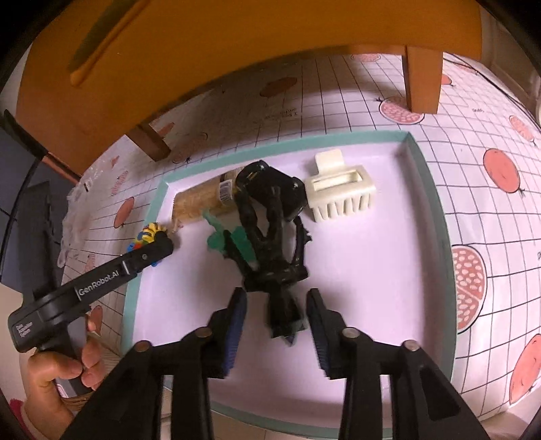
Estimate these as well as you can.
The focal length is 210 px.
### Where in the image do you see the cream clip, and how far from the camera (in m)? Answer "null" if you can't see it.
(342, 196), 0.138 m

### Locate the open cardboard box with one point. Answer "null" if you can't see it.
null

